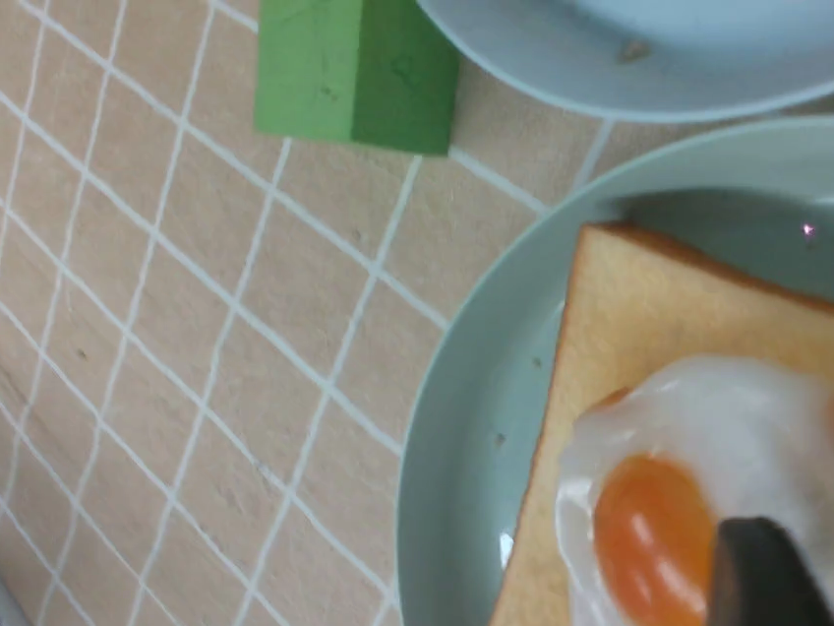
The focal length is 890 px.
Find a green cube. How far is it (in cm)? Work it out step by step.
Pixel: (357, 57)
Edges: (259, 67), (456, 79)
Size in pixels = √((456 − 259)² + (79 − 67)²) = 197 px
Physical size ≈ 4.7 cm
Distance from the camera = focal length × physical size ÷ size in pixels = 890 × 4.7 ÷ 197 = 21.2 cm
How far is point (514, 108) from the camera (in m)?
0.213
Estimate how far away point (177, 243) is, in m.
0.298
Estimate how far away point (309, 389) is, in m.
0.266
